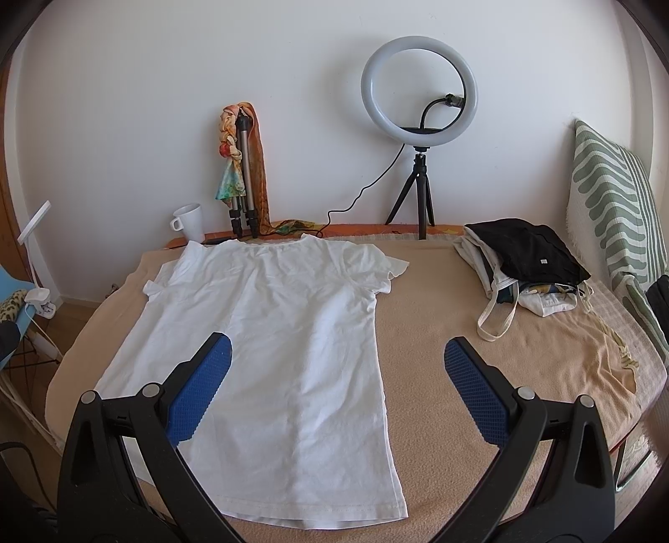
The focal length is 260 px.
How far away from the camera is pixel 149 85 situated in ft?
1.425

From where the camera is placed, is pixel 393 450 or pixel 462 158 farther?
pixel 462 158

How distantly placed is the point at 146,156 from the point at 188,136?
165 mm

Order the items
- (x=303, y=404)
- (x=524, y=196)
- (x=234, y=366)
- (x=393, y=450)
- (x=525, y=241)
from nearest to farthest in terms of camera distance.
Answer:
(x=393, y=450), (x=303, y=404), (x=234, y=366), (x=525, y=241), (x=524, y=196)

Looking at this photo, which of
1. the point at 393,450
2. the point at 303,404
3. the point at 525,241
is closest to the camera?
the point at 393,450

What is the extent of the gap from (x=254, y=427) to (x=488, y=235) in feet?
1.580

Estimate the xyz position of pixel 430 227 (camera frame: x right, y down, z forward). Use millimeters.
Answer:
(251, -95, 648)

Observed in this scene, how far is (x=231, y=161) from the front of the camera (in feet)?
1.693

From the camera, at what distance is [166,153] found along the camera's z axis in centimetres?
55.0

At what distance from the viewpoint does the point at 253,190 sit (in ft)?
1.901

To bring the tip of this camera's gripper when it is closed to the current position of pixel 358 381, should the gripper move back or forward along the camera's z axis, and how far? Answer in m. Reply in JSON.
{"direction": "forward", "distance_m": 0.149}

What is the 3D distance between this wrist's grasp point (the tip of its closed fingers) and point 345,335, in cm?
21.9

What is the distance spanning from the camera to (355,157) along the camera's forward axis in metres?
0.580

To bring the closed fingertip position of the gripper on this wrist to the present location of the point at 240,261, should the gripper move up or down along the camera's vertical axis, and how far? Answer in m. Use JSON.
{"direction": "up", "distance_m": 0.042}

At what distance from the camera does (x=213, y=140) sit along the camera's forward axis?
0.545 metres

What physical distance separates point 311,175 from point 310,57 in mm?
297

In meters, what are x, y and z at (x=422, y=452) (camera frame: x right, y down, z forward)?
(0.088, 0.190, 0.197)

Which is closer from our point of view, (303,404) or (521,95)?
(303,404)

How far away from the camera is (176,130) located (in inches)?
20.44

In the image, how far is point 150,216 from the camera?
2.131 feet

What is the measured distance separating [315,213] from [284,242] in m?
0.135

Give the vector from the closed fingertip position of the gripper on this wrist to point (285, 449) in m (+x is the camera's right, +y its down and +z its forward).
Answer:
(-0.050, 0.147, 0.073)

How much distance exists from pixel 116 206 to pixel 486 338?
1.049m

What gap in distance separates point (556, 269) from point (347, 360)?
0.401m

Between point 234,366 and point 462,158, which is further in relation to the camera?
point 462,158

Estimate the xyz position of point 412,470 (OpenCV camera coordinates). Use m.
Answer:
(0.075, 0.201, 0.183)

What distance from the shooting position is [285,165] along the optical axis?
0.590 meters
